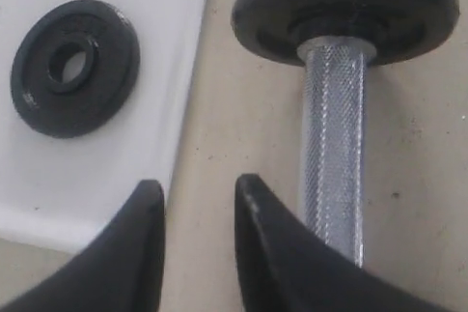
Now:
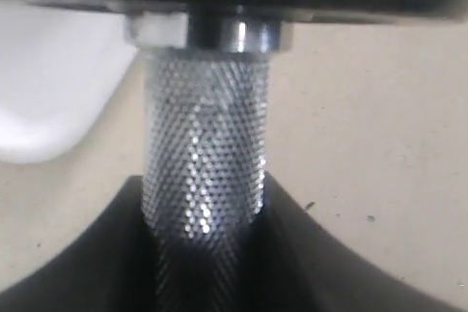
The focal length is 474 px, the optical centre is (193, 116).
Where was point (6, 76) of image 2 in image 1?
[81, 174]
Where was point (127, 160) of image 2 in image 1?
[189, 200]
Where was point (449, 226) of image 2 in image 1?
[453, 153]
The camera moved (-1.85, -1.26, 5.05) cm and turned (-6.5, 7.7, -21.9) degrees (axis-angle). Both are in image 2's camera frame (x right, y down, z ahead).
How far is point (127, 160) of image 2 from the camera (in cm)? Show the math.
Same point in image 1: (189, 200)
Lens distortion: small
Without the rotation = (189, 200) rotated by (6.5, -7.7, 21.9) degrees = (106, 128)
Shift in y = 128 − 160 = -32 px
Pixels from centre = 128 − 116 = 12 px
Depth = (focal length × move down − pixels from centre × move ahead) ÷ shift = (474 × (-1.26) − 12 × 5.05) ÷ (-32) = (-597.24 − 60.6) ÷ (-32) = -657.84 ÷ (-32) = 20.6 cm
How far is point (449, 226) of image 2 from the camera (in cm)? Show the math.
Same point in image 1: (453, 153)
Lens distortion: small
Without the rotation = (453, 153) rotated by (6.5, -7.7, 21.9) degrees = (354, 176)
Shift in x = 354 − 449 = -95 px
Pixels from centre = 354 − 193 = 161 px
Depth = (focal length × move right − pixels from centre × move ahead) ÷ shift = (474 × (-1.85) − 161 × 5.05) ÷ (-95) = (-876.9 − 813.05) ÷ (-95) = -1689.95 ÷ (-95) = 17.8 cm
